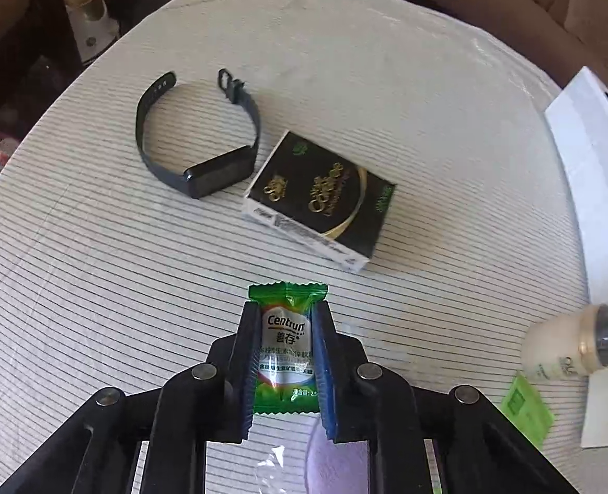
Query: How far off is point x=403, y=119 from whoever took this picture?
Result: It's about 245 millimeters away.
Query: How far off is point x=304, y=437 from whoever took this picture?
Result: It's about 146 millimeters away.
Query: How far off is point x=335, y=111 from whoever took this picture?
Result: It's about 232 millimeters away.
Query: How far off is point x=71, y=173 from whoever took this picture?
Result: It's about 169 millimeters away.
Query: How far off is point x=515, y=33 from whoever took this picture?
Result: It's about 618 millimeters away.
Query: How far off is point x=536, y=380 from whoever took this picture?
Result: It's about 179 millimeters away.
